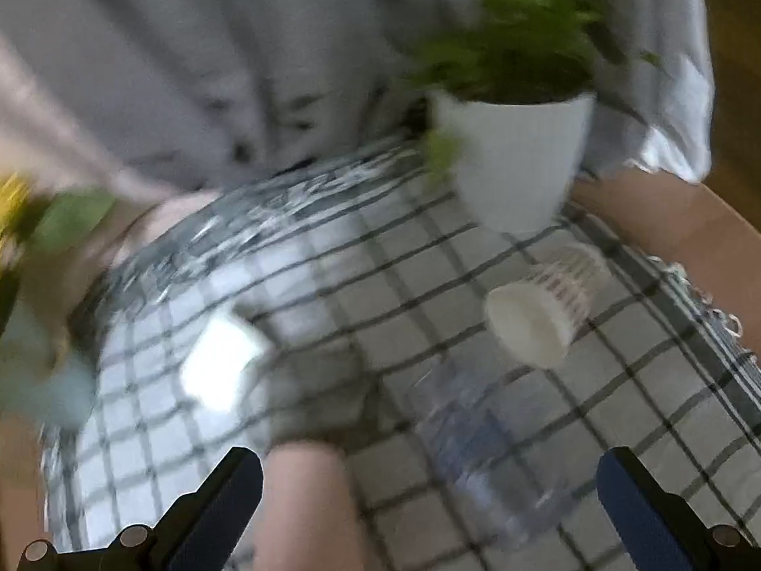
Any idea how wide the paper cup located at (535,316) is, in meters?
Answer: About 0.057m across.
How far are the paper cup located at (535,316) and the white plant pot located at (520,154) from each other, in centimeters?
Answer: Roughly 13.6cm in a straight line.
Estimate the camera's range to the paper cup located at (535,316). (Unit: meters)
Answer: 0.280m or so.
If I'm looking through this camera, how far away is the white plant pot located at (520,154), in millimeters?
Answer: It's 304mm away.
